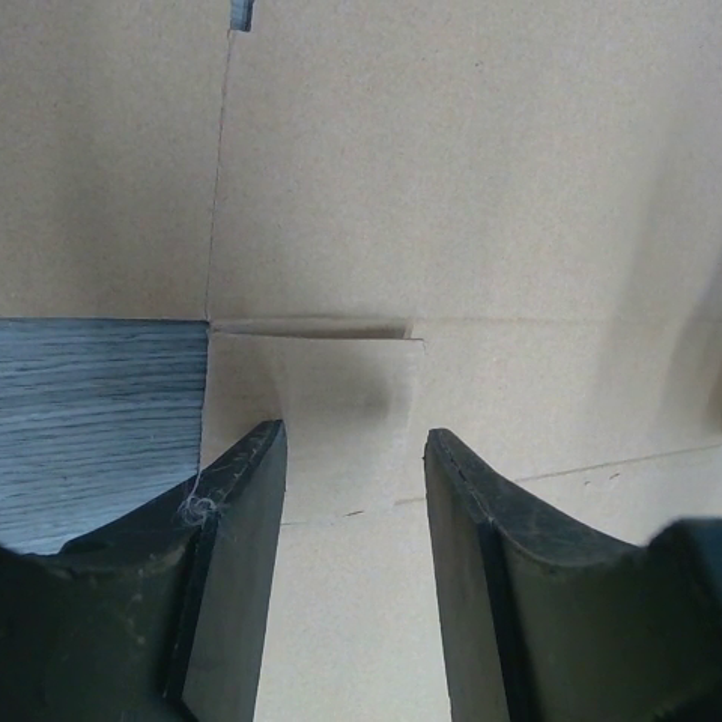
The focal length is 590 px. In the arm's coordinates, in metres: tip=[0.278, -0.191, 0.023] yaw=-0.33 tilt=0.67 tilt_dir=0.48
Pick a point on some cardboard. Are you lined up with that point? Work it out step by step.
Cardboard: at (47, 131)
Going straight down, the gripper lands at: (327, 410)
Gap right in the picture ≈ -0.056 m
Gap up in the picture ≈ 0.071 m
Picture right, in the arm's axes = (cos(yaw), sin(yaw)) = (cos(-0.33), sin(-0.33)) = (0.946, -0.324)
Picture up, in the arm's axes = (-sin(yaw), cos(yaw)) = (0.324, 0.946)
Move = gap right · picture right + gap up · picture up = -0.056 · (0.946, -0.324) + 0.071 · (0.324, 0.946) = (-0.030, 0.085) m
Target = tip + move = (0.278, -0.191) + (-0.030, 0.085) = (0.248, -0.106) m
Length of the move = √((-0.030)² + 0.085²) = 0.090 m
Lined up (within 0.02 m)? 0.090 ≥ 0.02, so no
